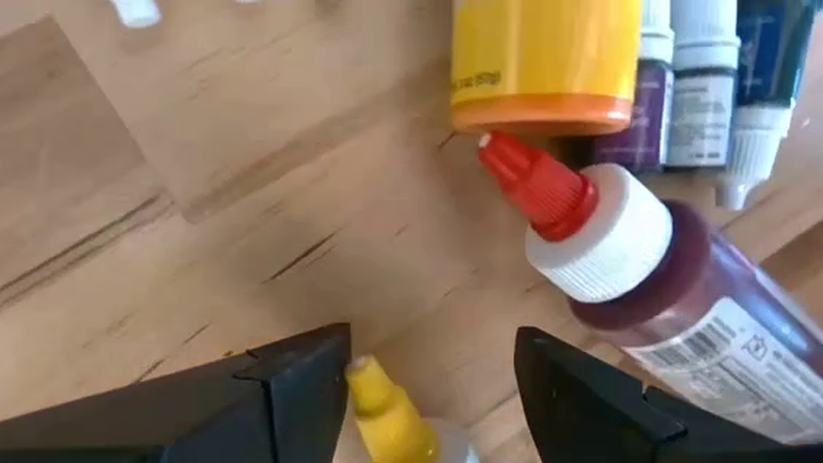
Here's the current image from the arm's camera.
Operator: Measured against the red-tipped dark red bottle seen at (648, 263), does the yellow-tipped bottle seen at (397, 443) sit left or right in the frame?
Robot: Left.
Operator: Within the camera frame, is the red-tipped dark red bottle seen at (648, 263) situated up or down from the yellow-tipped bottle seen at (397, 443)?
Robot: Up.
